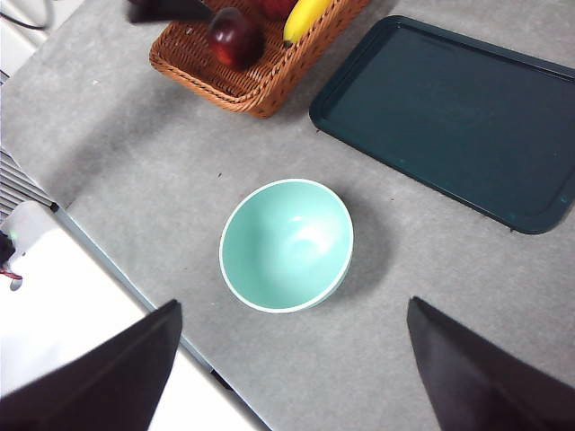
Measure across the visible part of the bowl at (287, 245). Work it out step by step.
True size ≈ 12.4 cm
Edges: (219, 246), (352, 246)
Apparent size = 352 - 219 = 133 px
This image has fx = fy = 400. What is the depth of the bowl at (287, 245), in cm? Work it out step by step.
Depth = focal length * true size / apparent size = 400 * 12.4 / 133 = 37.3 cm
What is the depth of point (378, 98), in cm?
43.2
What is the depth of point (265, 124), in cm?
47.2
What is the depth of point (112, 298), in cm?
44.1
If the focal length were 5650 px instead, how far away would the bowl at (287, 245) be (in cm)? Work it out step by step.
Depth = focal length * true size / apparent size = 5650 * 12.4 / 133 = 526.8 cm
